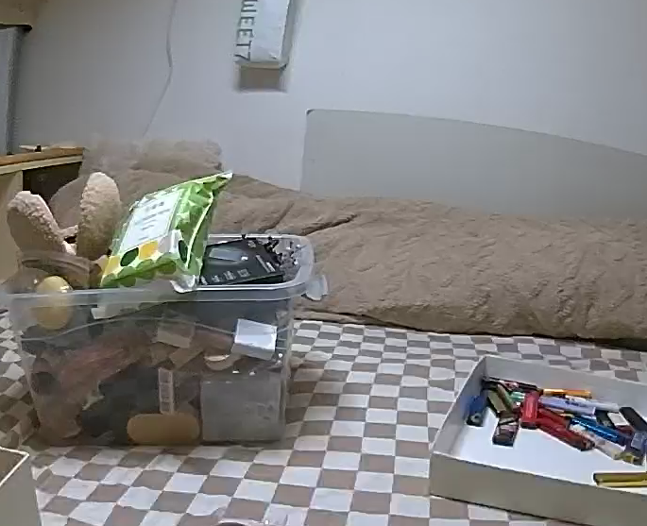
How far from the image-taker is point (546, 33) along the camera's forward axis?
4.078 feet

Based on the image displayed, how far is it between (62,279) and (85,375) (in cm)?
11.4

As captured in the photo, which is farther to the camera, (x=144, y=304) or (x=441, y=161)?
(x=441, y=161)

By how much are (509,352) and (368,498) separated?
1.638ft

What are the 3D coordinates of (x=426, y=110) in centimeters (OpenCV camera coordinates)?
(22.4, -36.4, 133.2)

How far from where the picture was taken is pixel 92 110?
1490 millimetres

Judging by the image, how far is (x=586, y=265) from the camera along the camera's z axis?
99.1 centimetres

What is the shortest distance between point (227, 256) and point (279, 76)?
83.7 centimetres

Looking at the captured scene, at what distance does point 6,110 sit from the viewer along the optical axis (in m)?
1.475

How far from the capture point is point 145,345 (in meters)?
0.632

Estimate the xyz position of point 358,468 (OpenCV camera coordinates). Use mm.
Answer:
(35, 219, 597)

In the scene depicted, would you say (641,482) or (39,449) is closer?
(641,482)

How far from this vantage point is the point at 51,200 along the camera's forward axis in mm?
1276

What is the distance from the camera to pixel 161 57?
4.696 ft

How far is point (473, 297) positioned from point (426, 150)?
452 millimetres

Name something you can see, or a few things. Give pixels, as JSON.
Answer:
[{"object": "clear bin", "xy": [166, 363]}]

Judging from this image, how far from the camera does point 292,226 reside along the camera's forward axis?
3.971 feet

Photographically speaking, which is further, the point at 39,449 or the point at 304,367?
the point at 304,367
